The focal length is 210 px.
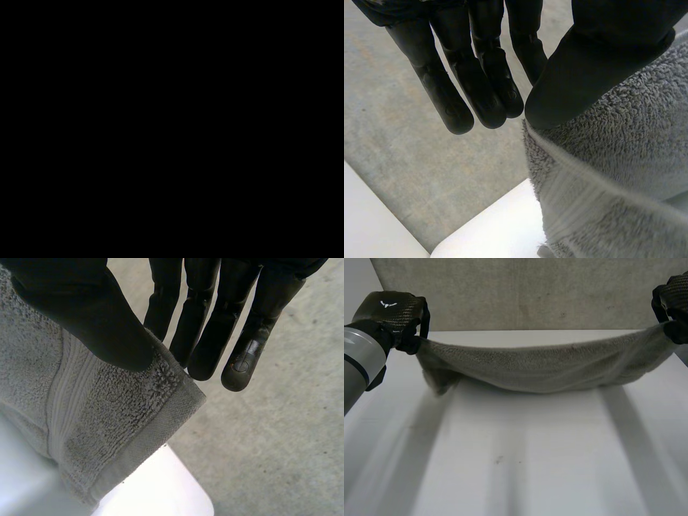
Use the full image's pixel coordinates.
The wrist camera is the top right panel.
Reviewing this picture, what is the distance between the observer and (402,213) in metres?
0.656

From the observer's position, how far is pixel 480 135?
68.9 centimetres

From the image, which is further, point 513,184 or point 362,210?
point 513,184

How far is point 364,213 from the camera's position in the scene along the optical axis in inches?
21.24

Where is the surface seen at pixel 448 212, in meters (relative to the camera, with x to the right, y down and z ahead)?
(-0.226, 0.271, 0.692)

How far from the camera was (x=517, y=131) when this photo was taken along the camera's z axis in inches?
28.22

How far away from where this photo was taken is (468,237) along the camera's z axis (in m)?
0.625

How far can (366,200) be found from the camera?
57.6 cm

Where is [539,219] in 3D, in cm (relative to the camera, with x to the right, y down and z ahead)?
(5.8, 22.3, 53.0)

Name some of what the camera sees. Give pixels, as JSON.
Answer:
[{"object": "towel", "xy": [623, 177]}]

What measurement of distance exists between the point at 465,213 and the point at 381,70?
1.673ft

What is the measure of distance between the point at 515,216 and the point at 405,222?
0.358 metres

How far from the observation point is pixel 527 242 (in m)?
0.477

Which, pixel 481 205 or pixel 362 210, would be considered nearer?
pixel 362 210

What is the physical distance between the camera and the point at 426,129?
64.6cm

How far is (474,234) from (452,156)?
243 millimetres

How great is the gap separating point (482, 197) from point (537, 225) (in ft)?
0.857
